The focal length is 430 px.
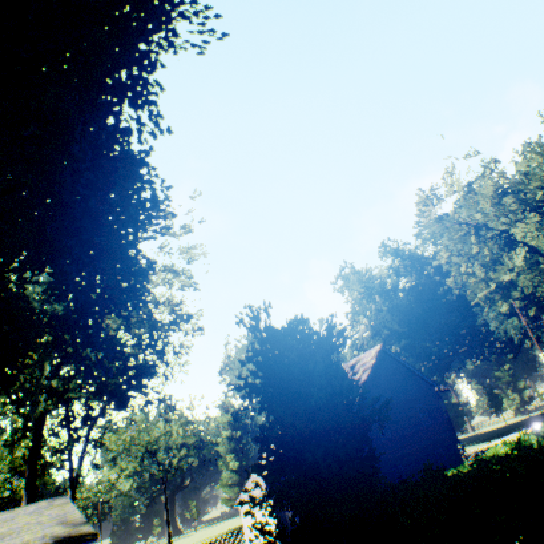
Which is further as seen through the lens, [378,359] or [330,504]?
[378,359]

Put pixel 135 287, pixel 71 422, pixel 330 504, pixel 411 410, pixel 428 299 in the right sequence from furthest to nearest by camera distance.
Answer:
1. pixel 428 299
2. pixel 411 410
3. pixel 71 422
4. pixel 135 287
5. pixel 330 504

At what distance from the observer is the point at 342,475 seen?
11011mm

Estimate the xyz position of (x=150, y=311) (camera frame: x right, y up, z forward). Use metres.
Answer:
(-9.73, -3.04, 36.75)

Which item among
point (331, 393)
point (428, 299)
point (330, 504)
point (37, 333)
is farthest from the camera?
point (428, 299)

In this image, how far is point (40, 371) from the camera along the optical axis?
23.2m

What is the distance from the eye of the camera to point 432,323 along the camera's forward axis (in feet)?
254

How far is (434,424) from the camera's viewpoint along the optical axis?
119 ft

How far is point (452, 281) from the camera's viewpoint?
66.4 m

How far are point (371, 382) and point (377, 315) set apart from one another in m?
39.4

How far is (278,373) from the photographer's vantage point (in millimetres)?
12903

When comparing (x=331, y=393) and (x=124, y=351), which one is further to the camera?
(x=124, y=351)

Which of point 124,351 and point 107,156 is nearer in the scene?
point 107,156

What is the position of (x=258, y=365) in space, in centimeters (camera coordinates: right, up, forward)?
(-34, -274, 1344)

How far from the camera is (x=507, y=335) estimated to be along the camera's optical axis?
63475mm

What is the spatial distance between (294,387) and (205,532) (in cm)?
8846

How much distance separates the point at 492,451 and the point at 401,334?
5399 cm

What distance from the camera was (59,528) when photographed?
65.1ft

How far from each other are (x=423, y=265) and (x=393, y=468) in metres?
47.2

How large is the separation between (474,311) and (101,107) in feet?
236

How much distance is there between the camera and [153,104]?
10.1 metres

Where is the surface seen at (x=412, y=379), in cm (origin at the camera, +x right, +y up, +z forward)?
(1241, -926, 3766)

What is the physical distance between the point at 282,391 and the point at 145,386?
2508 centimetres
